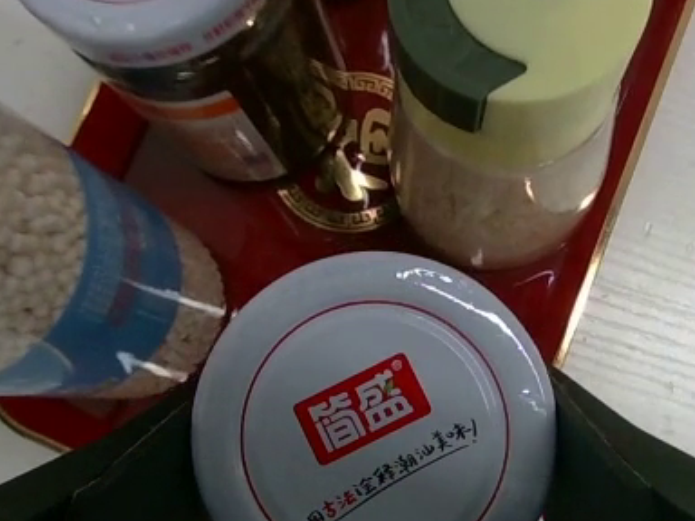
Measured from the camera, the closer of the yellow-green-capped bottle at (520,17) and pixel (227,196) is the yellow-green-capped bottle at (520,17).
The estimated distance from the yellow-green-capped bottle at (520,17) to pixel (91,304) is 10.2cm.
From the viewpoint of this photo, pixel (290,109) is 19.8cm away.
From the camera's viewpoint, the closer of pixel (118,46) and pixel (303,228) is pixel (118,46).
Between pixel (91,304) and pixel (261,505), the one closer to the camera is pixel (261,505).
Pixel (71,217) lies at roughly 14.1cm from the camera.
